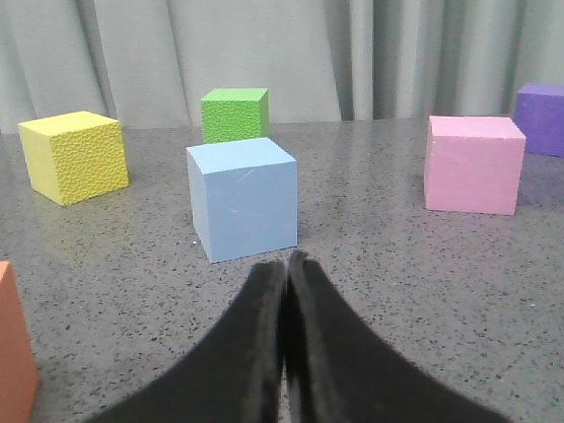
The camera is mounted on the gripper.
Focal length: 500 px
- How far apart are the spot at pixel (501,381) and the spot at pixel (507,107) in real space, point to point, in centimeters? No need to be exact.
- 54 cm
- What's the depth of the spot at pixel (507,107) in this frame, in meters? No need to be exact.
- 0.67 m
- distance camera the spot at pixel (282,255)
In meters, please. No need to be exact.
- 0.33 m
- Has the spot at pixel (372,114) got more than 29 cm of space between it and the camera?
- yes
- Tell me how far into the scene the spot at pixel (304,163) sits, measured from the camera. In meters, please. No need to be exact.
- 0.49 m
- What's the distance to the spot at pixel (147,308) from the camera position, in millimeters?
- 277 mm
